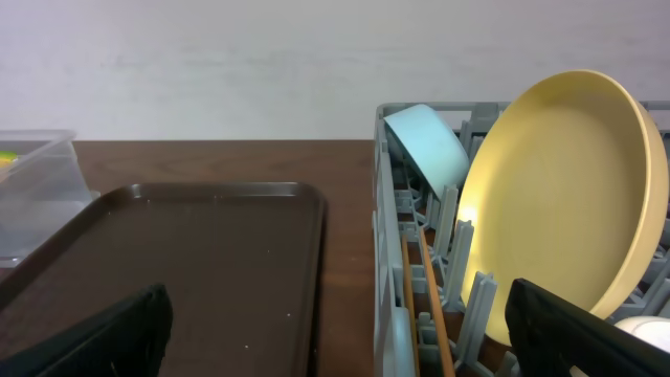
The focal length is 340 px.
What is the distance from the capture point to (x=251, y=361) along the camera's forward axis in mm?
255

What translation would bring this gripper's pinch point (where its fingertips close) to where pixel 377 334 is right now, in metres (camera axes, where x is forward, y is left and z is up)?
(0.162, -0.035, -0.077)

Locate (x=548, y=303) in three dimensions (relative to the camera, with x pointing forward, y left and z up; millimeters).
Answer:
(78, -50, -27)

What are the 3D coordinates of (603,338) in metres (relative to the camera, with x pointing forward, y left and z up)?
(0.063, -0.051, -0.028)

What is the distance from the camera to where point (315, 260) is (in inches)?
13.55

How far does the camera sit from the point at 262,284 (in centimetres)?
32.1

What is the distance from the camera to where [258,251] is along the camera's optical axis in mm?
361

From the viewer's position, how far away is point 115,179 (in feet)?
1.675

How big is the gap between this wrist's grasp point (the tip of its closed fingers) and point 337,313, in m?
0.211

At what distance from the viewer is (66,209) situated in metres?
0.408

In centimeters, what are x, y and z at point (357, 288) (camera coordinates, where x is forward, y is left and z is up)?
(31.6, -2.4, -9.4)

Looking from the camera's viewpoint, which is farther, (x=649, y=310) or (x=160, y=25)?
(x=160, y=25)

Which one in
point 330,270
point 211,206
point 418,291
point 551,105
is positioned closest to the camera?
point 551,105

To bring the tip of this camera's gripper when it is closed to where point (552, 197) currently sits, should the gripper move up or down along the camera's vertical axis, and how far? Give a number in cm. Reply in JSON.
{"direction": "up", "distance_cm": 2.8}

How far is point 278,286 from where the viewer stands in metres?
0.320

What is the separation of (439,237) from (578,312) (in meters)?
0.250

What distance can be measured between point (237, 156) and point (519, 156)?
1.389 feet

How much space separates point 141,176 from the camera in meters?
0.515

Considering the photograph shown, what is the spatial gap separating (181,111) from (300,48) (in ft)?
0.804

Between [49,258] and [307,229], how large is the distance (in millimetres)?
274

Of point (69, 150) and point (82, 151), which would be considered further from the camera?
point (82, 151)

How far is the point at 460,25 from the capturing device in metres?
0.499

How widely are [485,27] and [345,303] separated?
0.447 meters

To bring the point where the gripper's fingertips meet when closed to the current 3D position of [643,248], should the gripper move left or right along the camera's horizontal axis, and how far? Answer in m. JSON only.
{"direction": "right", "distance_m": 0.138}

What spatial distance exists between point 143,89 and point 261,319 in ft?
1.613

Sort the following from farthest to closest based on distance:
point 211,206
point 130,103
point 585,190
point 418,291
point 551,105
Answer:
point 130,103
point 211,206
point 418,291
point 551,105
point 585,190

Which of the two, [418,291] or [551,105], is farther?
[418,291]
